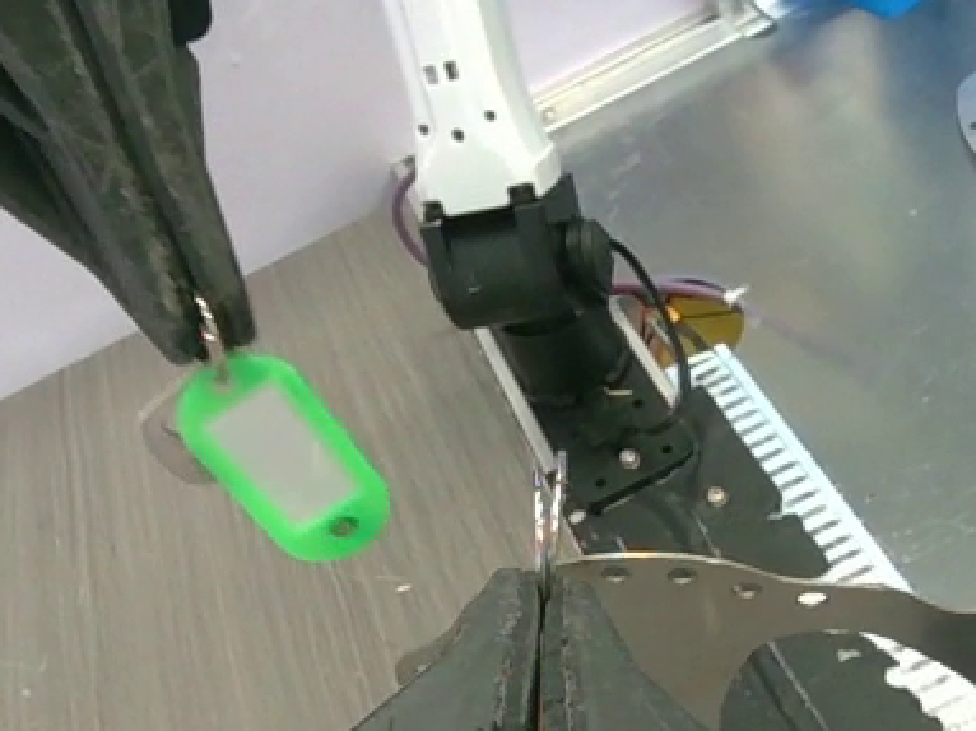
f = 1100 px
Would a finger opening of 0.045 meters be too small for the green-tagged key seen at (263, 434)? (Y/N)
N
In which horizontal direction must the green-tagged key be translated to be centred in the frame?
right
